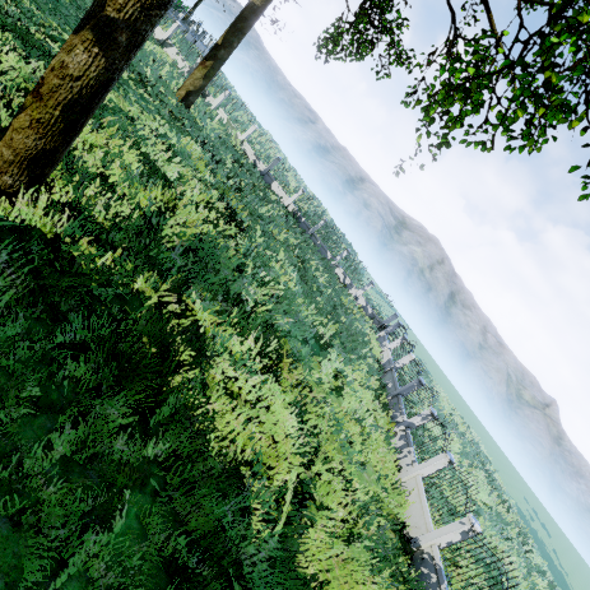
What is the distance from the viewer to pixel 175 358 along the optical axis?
8.50 metres

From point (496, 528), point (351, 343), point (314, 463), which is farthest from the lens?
point (496, 528)

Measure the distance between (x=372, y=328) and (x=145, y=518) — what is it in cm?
2757

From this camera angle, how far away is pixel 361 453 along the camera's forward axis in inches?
570

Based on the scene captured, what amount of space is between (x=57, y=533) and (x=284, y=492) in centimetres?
536

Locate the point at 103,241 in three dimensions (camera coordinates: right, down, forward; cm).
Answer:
(-439, -123, 889)

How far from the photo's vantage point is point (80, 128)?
665 cm

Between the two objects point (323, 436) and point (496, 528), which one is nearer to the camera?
point (323, 436)

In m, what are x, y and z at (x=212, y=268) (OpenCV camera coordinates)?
(-2.50, -0.80, 11.88)

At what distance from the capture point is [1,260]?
5769 mm

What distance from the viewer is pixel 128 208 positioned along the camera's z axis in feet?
33.8

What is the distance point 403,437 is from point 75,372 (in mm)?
15649

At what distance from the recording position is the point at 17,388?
517cm

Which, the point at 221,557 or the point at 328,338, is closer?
the point at 221,557

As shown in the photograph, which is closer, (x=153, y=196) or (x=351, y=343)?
(x=153, y=196)

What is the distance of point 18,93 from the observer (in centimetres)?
905

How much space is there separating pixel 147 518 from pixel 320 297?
1850 cm

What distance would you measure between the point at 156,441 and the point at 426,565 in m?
9.79

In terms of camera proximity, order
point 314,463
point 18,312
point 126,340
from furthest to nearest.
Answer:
point 314,463, point 126,340, point 18,312

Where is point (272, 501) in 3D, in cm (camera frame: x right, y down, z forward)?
(-52, 427, 850)

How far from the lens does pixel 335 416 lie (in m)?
14.9

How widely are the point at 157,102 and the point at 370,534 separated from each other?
1991 centimetres

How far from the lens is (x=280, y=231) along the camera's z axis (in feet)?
79.4
